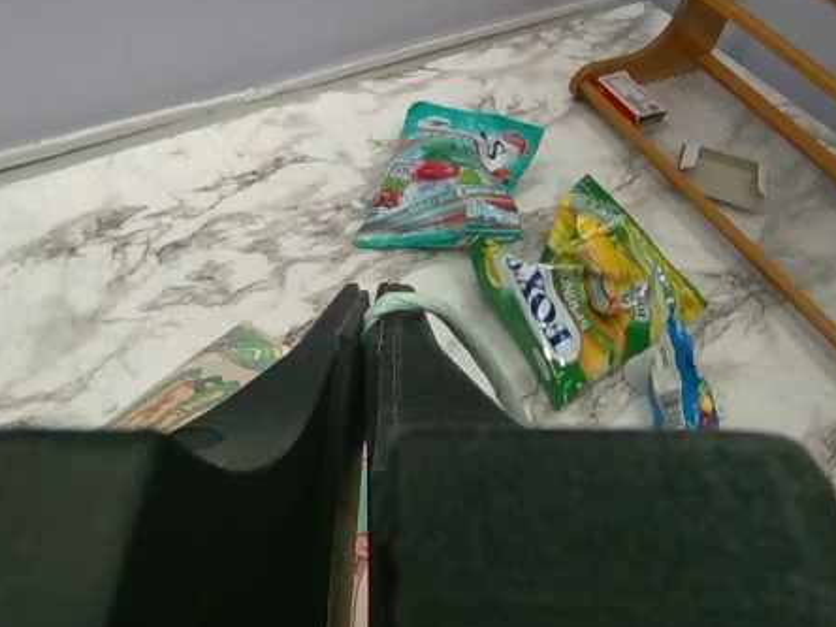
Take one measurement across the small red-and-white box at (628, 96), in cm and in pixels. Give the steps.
Real span ≈ 6.9 cm
Endpoints: (605, 75), (655, 121)
Span in pixels = √((655 - 605)² + (121 - 75)²) = 68 px
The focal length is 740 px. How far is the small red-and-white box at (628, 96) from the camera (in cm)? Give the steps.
Distance from the camera = focal length × real span / span in pixels = 740 × 6.9 / 68 = 75.1 cm
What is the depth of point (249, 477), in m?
0.042
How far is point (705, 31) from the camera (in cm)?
77.2
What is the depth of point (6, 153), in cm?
60.4
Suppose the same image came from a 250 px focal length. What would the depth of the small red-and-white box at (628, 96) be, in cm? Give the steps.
Distance from the camera = focal length × real span / span in pixels = 250 × 6.9 / 68 = 25.4 cm
